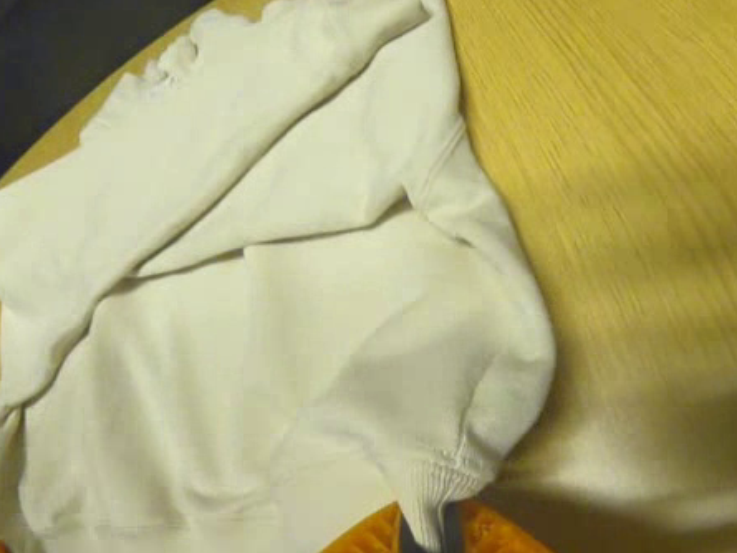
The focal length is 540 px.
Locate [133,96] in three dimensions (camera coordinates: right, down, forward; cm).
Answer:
(-24.4, -20.4, 47.7)

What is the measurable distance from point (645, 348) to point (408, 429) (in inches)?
3.46

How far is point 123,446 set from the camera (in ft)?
0.822

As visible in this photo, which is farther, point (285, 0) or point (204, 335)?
point (285, 0)

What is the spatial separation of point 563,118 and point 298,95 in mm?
147

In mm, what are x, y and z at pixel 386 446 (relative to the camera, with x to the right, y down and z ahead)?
(5, 58, 153)

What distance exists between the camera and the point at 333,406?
0.173 metres

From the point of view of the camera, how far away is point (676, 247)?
0.569 feet

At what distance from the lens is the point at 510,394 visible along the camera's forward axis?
0.541 feet

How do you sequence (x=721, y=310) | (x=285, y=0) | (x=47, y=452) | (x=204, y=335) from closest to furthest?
(x=721, y=310) → (x=204, y=335) → (x=47, y=452) → (x=285, y=0)

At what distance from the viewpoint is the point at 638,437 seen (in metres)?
0.154

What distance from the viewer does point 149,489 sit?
23.5 centimetres

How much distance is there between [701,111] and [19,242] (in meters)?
0.475

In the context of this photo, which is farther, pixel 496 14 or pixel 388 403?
pixel 496 14

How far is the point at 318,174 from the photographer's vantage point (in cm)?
26.2

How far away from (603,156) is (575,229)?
41mm

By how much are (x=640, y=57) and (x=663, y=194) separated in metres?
0.093

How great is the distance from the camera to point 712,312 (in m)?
0.157

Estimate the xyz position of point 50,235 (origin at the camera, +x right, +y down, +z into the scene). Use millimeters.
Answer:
(-249, -35, 360)

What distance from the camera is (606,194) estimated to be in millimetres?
197

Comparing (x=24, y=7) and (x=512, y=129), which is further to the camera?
(x=24, y=7)

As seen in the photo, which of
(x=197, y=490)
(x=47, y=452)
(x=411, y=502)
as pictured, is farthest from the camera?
(x=47, y=452)

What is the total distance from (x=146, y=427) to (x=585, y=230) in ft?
0.778
